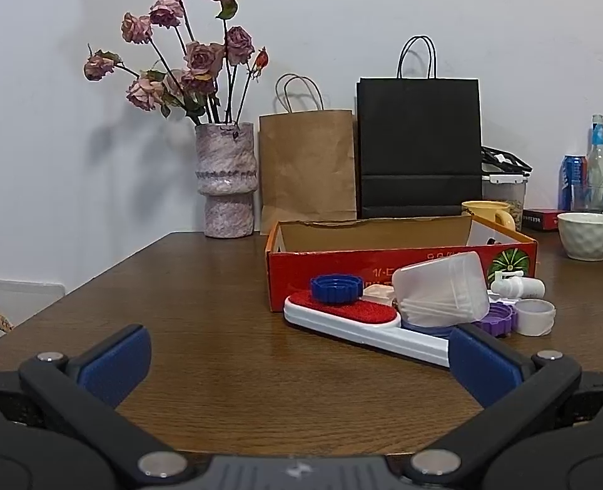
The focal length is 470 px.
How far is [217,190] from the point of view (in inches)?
36.71

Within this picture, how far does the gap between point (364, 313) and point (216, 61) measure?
0.588 m

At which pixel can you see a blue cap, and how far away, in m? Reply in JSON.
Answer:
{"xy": [336, 288], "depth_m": 0.455}

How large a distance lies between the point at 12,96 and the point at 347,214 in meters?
0.944

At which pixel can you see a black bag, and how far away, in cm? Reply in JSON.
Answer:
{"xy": [420, 146], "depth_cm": 89.6}

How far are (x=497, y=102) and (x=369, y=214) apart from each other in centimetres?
40.8

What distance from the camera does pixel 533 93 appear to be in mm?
951

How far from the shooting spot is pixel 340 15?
951mm

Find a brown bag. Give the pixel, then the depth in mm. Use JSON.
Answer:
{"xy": [307, 165], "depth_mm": 966}

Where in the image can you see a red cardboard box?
[398,259]

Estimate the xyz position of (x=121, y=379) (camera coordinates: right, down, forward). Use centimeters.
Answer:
(-4.9, 3.8, 11.9)

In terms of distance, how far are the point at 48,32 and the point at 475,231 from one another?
112.1 centimetres

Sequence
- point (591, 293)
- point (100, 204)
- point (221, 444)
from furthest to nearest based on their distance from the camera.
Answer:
1. point (100, 204)
2. point (591, 293)
3. point (221, 444)

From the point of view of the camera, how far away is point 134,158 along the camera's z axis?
1.058m

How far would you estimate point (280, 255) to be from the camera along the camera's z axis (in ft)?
1.683

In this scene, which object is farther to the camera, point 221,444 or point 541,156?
point 541,156

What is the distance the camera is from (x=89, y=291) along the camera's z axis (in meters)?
0.605

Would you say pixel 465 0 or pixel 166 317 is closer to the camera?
pixel 166 317

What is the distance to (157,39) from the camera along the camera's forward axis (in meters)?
0.979

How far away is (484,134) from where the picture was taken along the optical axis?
98.4 cm

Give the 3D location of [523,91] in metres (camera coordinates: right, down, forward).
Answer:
(0.517, -0.348, 0.953)
